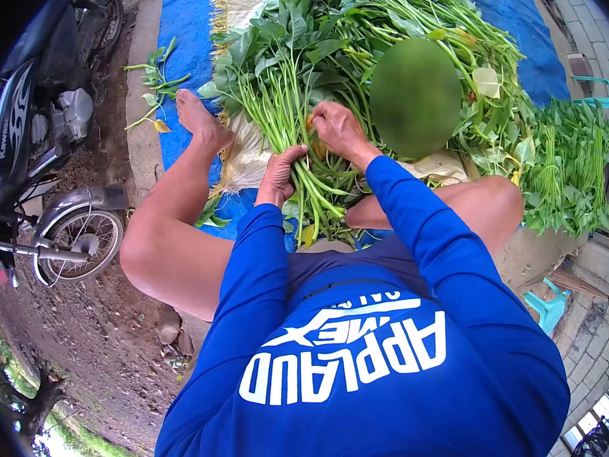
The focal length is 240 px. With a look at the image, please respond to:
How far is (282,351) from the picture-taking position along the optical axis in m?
0.24

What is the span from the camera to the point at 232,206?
0.69m

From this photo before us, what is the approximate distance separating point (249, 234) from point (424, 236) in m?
0.28

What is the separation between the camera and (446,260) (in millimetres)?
268

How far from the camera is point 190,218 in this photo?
393mm

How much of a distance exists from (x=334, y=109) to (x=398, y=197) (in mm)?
208

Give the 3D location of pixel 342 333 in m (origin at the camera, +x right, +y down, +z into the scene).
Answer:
(0.047, 0.132, 0.271)

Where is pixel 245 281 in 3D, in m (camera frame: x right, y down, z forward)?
(-0.086, 0.076, 0.327)

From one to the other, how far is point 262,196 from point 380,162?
23.2cm

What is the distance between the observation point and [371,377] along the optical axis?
0.17m

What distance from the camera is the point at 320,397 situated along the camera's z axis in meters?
0.17

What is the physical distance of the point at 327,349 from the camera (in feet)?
0.78

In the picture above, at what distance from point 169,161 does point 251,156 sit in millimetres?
282

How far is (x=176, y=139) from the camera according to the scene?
24.57 inches

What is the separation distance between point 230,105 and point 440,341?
28.05 inches

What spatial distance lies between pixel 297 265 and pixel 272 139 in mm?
277

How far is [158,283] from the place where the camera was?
30.4cm

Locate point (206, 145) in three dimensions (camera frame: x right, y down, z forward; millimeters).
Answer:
(-247, -207, 526)
